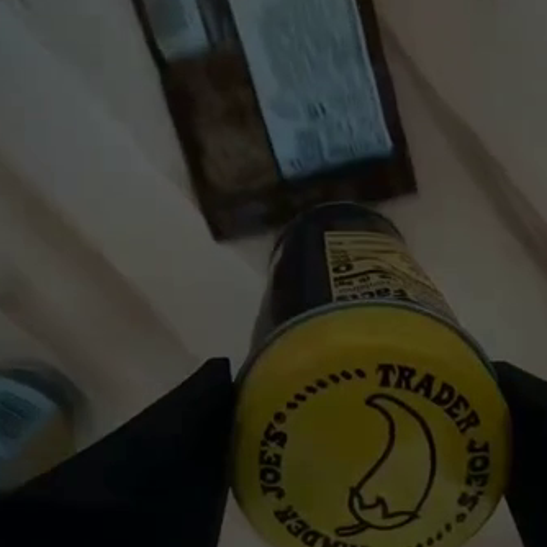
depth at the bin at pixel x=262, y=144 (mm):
No bin visible
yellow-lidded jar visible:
Y
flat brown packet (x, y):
x=282, y=103
